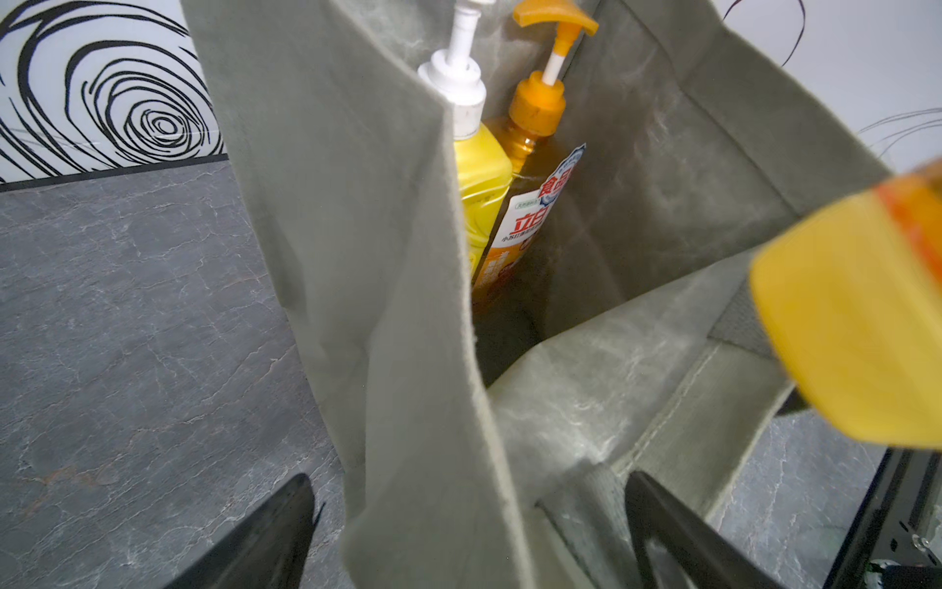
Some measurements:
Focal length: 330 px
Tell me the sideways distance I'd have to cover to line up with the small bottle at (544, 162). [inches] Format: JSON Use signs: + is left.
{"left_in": -2.1}
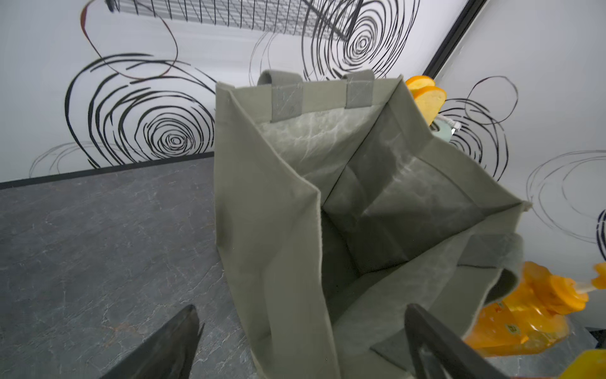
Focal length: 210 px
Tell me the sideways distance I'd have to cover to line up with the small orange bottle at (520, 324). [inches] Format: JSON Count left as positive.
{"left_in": -10.2}
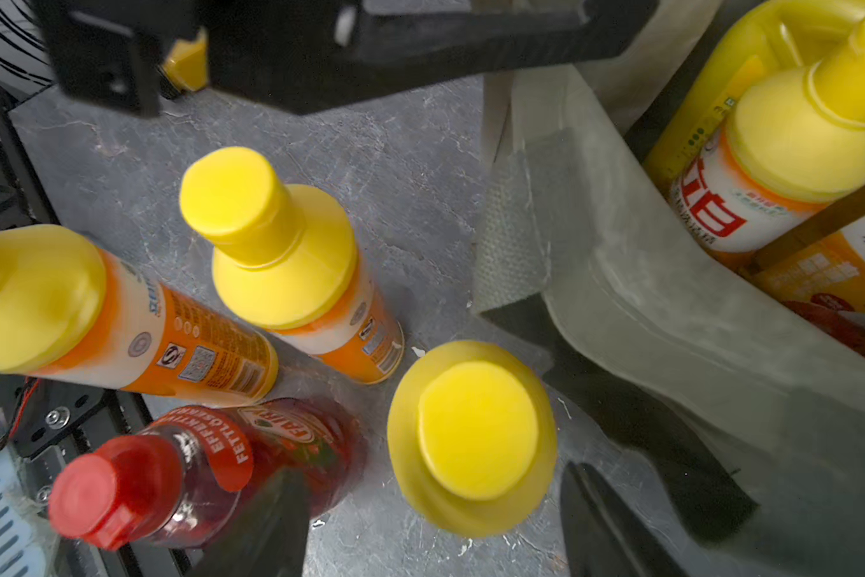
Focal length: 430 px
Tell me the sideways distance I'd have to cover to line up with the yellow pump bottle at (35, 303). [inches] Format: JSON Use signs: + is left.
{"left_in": 5.6}
